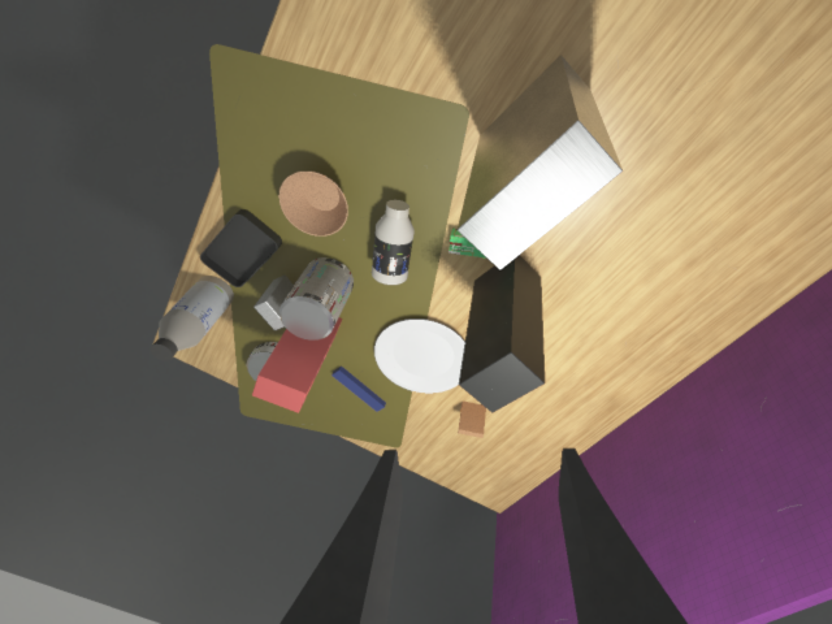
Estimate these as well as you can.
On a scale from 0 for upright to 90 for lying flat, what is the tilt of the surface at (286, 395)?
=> 90°
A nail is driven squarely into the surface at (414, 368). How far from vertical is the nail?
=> 1°
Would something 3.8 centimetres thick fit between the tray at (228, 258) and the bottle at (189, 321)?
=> no
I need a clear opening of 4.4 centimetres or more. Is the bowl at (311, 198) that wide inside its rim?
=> yes
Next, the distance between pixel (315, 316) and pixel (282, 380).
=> 9.6 centimetres
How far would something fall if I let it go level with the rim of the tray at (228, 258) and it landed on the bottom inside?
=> 1.6 centimetres
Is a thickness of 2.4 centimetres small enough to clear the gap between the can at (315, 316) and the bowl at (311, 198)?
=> yes
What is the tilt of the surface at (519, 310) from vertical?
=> 0°
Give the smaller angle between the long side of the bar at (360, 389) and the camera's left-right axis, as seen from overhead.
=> 46°
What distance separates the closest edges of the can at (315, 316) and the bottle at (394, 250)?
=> 4.4 centimetres
